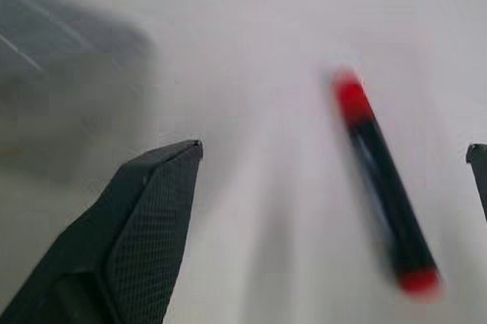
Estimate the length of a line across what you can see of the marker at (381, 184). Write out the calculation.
Actual size ~ 2.0 cm
Edges: (364, 191), (399, 177)
Size in the image = sqrt((399 - 364)**2 + (191 - 177)**2) = 38 px
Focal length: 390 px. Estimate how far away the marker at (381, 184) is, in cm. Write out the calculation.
Depth = focal length * actual size / size in the image = 390 * 2.0 / 38 = 20.5 cm
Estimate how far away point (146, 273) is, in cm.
6.8
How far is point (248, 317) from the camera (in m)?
0.153
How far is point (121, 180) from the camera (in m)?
0.072
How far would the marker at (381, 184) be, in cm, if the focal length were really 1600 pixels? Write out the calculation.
Depth = focal length * actual size / size in the image = 1600 * 2.0 / 38 = 84.2 cm
